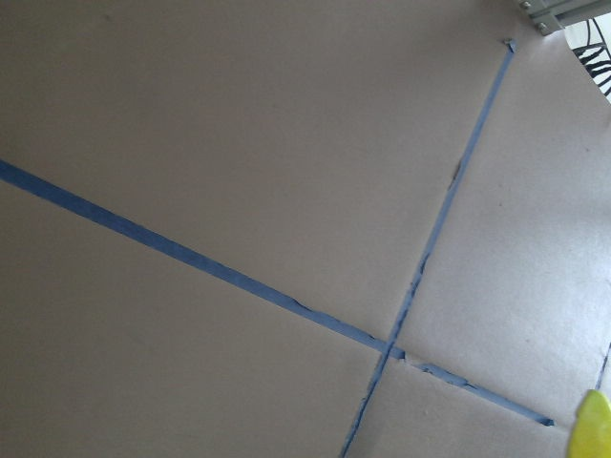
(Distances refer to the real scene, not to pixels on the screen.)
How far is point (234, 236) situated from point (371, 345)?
16.5cm

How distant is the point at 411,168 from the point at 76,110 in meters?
0.270

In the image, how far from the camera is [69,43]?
259 millimetres

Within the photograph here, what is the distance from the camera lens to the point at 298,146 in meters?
0.341

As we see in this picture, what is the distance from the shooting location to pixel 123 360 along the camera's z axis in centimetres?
28.7

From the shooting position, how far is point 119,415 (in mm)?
288

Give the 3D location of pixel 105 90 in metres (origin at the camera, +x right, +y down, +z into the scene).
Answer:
(-0.122, -0.086, 0.270)

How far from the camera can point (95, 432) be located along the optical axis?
0.281 meters

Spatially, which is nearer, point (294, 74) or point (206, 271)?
point (206, 271)

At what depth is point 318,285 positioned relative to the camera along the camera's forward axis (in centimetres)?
36.0

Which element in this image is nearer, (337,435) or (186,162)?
(186,162)

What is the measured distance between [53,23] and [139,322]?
0.612 ft

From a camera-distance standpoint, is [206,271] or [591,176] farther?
[591,176]

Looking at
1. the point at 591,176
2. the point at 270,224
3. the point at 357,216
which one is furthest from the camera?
the point at 591,176

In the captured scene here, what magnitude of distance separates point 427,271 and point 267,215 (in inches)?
6.94

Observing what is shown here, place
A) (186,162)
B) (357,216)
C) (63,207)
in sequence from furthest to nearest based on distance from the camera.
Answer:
(357,216) > (186,162) > (63,207)

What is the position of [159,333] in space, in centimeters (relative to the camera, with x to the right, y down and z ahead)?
(-9.8, 6.8, 29.8)

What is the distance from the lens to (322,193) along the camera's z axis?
355 millimetres

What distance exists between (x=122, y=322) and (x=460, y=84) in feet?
1.183

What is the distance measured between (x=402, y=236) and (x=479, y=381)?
19.7cm

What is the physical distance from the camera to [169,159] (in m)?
0.293

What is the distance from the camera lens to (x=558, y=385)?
1.815ft

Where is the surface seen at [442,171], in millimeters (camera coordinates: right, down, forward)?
(130, -57, 422)
